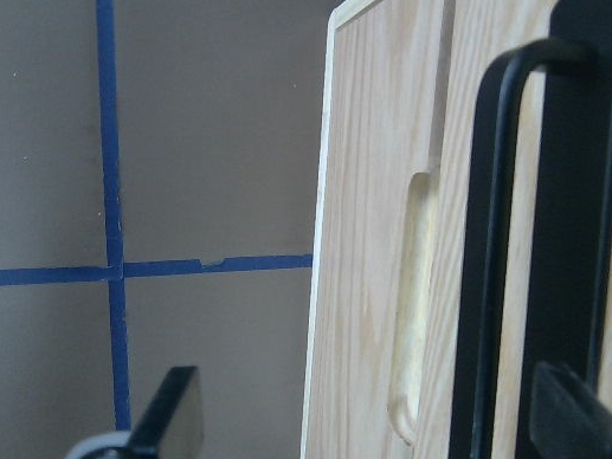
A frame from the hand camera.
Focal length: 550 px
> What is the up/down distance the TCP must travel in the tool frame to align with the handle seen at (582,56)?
up: 3.6 in
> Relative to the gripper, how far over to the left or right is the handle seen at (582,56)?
right: 2.3 in
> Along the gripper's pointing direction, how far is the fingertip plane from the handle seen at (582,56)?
around 0.6 in
